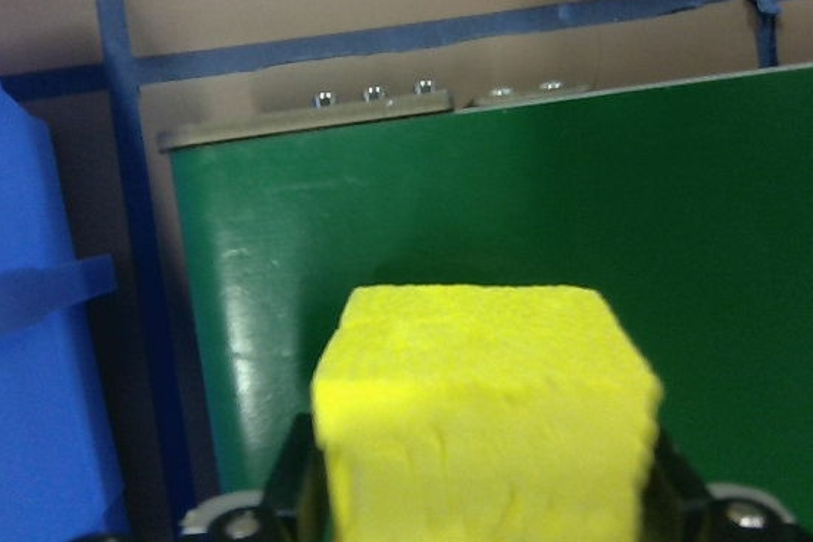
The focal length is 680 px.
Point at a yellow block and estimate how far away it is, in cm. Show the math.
Location: (487, 413)
Edges: (315, 418), (654, 418)
Span in pixels = 654 − 315 = 339 px
True span ≈ 6.4 cm
Distance from the camera = focal length × true span / span in pixels = 680 × 6.4 / 339 = 12.8 cm
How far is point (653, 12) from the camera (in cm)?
28.6
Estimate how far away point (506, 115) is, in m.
0.209
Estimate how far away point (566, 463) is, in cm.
12.7
